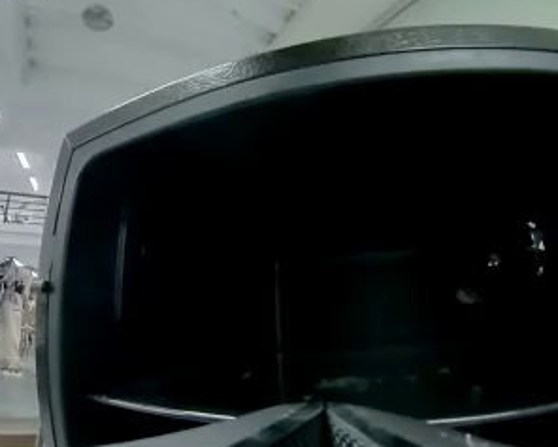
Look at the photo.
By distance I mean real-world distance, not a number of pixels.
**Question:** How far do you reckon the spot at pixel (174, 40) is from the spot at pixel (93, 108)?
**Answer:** 90.2 cm.

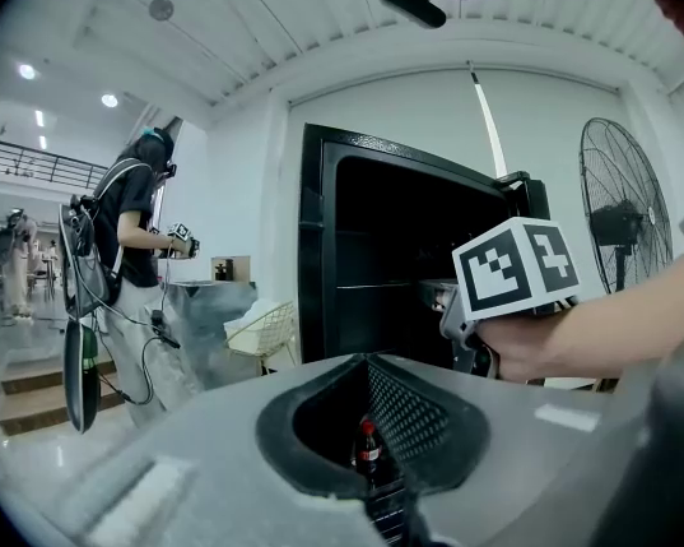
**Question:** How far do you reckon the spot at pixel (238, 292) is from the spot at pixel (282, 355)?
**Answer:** 53.5 cm.

